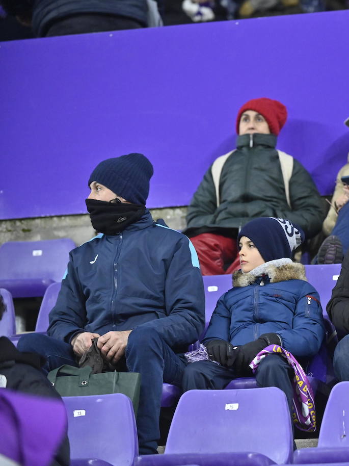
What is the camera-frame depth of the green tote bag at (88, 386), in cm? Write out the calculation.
Opposite edges: (49, 372), (139, 394)
Actual size parallel to the image plane: about 33.3 cm
Size in the image = sqrt((139 - 49)^2 + (394 - 372)^2) = 93 px
Focal length: about 1760 px
Distance from the camera = focal length * actual size / size in the image = 1760 * 33.3 / 93 = 630.2 cm
